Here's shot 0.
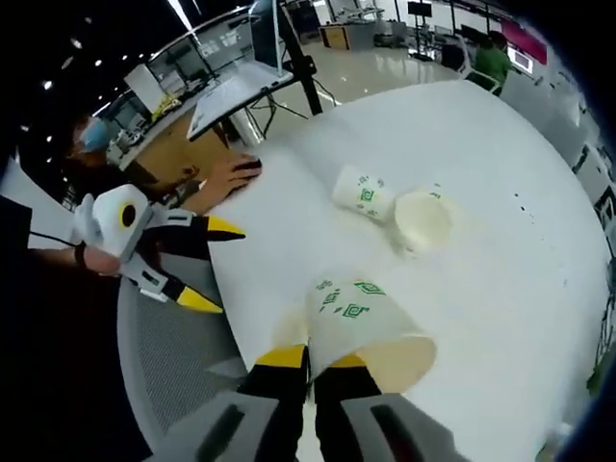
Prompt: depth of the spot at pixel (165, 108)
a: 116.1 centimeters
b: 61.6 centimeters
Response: a: 116.1 centimeters

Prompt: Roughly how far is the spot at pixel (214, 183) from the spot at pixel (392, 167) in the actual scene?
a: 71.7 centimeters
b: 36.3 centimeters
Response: b: 36.3 centimeters

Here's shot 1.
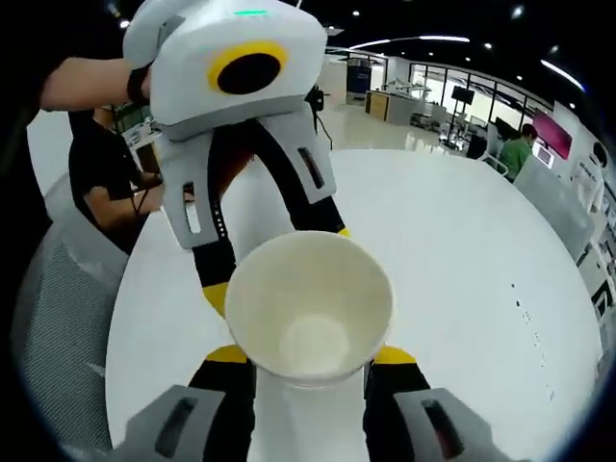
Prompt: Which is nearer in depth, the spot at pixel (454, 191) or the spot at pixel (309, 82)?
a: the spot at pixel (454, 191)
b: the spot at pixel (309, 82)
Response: b: the spot at pixel (309, 82)

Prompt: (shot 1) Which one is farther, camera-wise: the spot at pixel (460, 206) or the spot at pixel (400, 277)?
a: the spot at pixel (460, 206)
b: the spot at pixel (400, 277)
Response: a: the spot at pixel (460, 206)

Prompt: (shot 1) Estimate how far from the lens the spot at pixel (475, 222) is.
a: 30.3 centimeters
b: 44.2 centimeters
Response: a: 30.3 centimeters

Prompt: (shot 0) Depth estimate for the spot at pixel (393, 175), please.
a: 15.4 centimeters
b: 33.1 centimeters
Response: b: 33.1 centimeters

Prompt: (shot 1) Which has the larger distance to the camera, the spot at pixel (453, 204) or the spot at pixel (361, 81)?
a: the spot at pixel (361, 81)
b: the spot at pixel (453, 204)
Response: a: the spot at pixel (361, 81)

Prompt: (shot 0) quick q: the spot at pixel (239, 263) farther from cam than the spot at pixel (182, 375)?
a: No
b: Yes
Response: b: Yes

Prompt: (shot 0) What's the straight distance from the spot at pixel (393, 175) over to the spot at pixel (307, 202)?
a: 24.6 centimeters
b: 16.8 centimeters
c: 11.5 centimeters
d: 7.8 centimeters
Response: b: 16.8 centimeters

